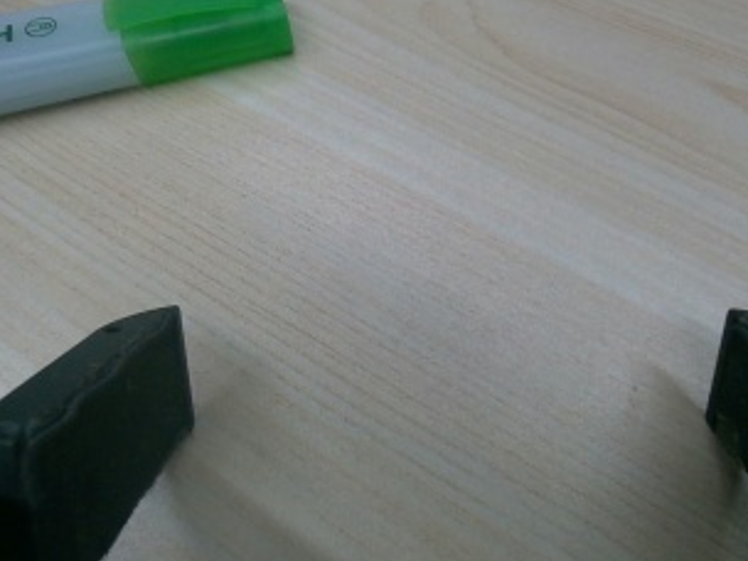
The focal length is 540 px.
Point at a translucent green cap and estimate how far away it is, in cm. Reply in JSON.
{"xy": [193, 35], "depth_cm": 12.8}
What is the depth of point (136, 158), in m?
0.126
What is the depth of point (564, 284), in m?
0.111
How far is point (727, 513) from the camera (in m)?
0.091
